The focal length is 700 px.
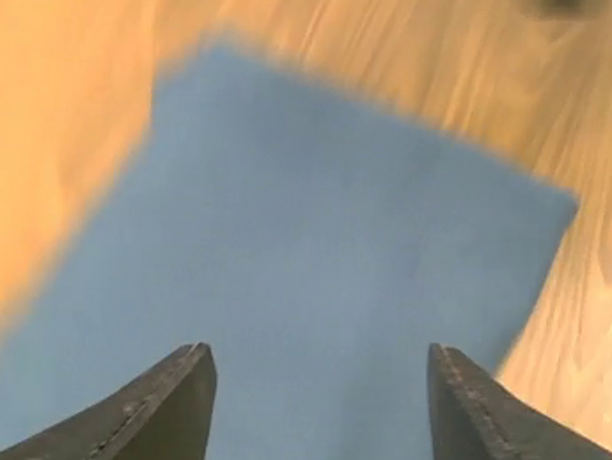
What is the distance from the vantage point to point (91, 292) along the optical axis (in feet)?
1.23

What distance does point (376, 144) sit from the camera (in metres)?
0.37

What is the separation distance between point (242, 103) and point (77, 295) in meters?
0.14

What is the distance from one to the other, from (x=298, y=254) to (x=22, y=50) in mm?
227

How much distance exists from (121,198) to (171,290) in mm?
64

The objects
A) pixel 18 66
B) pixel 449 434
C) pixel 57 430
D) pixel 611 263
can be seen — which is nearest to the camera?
pixel 57 430

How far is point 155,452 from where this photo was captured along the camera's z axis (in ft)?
0.35

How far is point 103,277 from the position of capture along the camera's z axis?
0.38 metres

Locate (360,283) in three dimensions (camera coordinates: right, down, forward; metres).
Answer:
(0.028, 0.027, 0.347)

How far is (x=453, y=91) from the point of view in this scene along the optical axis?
378 millimetres

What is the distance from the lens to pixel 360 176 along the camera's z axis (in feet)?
1.21

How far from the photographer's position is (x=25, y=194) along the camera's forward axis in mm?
406

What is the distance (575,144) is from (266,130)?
0.16 meters

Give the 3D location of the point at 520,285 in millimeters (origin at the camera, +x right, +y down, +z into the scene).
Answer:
(105, 27, 332)

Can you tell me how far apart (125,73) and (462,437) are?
0.36m

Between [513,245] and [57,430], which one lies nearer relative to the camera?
[57,430]

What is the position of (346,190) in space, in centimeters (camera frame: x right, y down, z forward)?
(2.2, -2.0, 36.6)

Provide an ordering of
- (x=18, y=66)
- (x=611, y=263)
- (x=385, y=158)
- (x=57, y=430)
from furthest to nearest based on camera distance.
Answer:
1. (x=18, y=66)
2. (x=385, y=158)
3. (x=611, y=263)
4. (x=57, y=430)

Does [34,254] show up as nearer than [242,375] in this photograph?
No

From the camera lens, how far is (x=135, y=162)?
0.40 meters

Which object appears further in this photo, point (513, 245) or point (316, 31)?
point (316, 31)

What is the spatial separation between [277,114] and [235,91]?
0.03 metres

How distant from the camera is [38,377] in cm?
36.4
